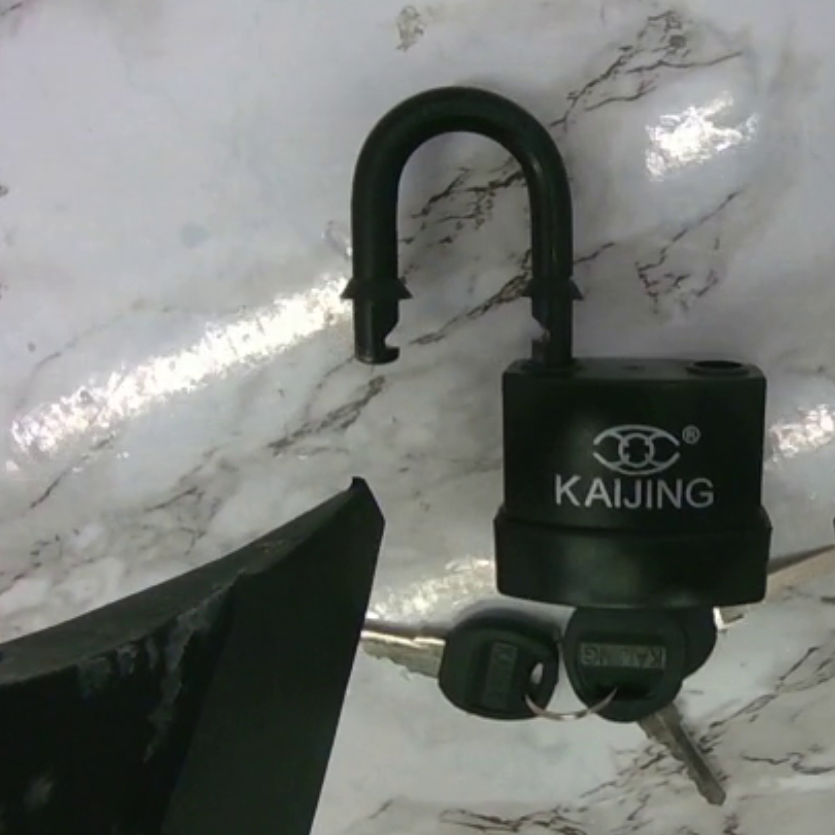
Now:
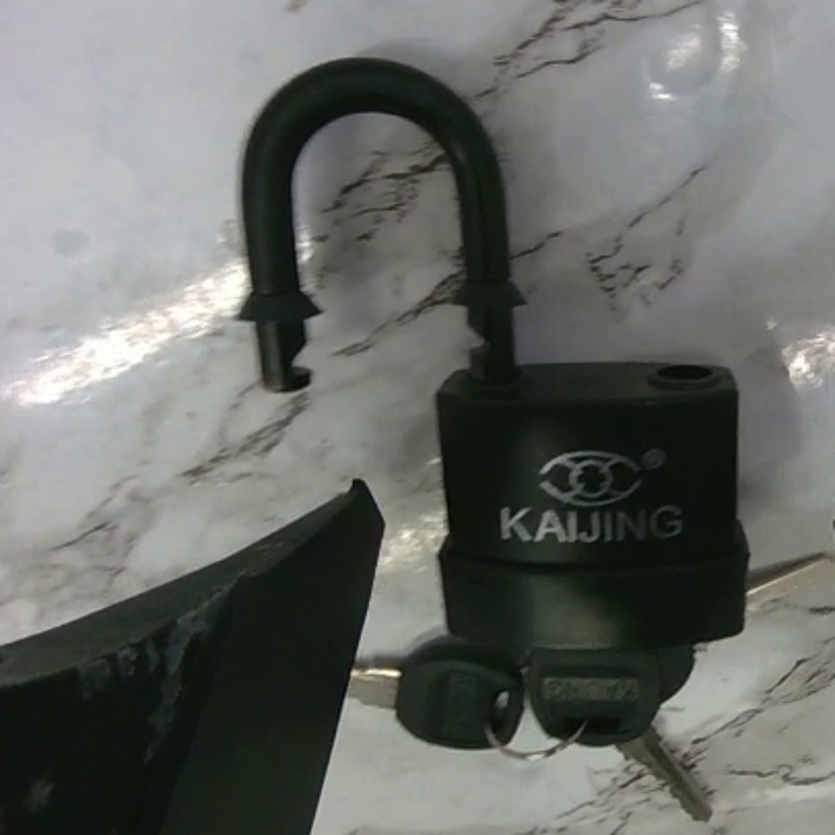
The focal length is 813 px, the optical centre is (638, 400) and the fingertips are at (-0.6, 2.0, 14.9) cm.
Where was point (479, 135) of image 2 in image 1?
[552, 152]
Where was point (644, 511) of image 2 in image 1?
[681, 481]
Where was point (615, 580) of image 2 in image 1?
[652, 544]
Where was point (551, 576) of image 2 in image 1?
[596, 538]
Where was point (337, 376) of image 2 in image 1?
[411, 362]
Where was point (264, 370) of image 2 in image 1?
[359, 344]
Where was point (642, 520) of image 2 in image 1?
[678, 490]
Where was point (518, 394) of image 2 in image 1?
[574, 375]
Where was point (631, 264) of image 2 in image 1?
[674, 273]
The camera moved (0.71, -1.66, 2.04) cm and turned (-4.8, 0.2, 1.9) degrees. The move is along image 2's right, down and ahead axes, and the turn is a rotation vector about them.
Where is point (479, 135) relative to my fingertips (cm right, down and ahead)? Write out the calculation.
Match in image 1: (552, 152)
Lens distortion: small
Corrected for the turn = (552, 152) rotated by (4.8, -0.2, -1.9) degrees = (537, 78)
Parallax in x = 537 - 479 = 58 px
Pixels from centre = 537 - 638 = -101 px
Depth = (focal length * move right - pixels from centre * move ahead) / parallax = (813 * 0.71 - (-101) * 2.04) / 58 = (577.23 - (-206.04)) / 58 = 783.27 / 58 = 13.5 cm
Right of the camera = (x - centre x) * depth / focal length = (479 - 638) * 13.5 / 813 = -2.6 cm
Down from the camera = (y - centre y) * depth / focal length = (135 - 400) * 13.5 / 813 = -4.4 cm
Offset = (right, down, depth) - fingertips = (-2.6, -4.4, 13.5) - (-0.6, 2.0, 14.9) = (-2.0, -6.4, -1.4) cm
Would the fingertips close on that exact spot? no
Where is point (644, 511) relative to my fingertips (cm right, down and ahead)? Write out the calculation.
Match in image 1: (681, 481)
Lens distortion: small
Corrected for the turn = (681, 481) rotated by (4.8, -0.2, -1.9) degrees = (679, 411)
Parallax in y = 411 - 511 = -100 px
Pixels from centre = 411 - 400 = 11 px
Depth = (focal length * move down - pixels from centre * move ahead) / parallax = (813 * (-1.66) - 11 * 2.04) / (-100) = (-1349.58 - 22.44) / (-100) = -1372.02 / (-100) = 13.7 cm
Right of the camera = (x - centre x) * depth / focal length = (644 - 638) * 13.7 / 813 = 0.1 cm
Down from the camera = (y - centre y) * depth / focal length = (511 - 400) * 13.7 / 813 = 1.9 cm
Offset = (right, down, depth) - fingertips = (0.1, 1.9, 13.7) - (-0.6, 2.0, 14.9) = (0.7, -0.1, -1.2) cm
Would the fingertips close on that exact spot? yes
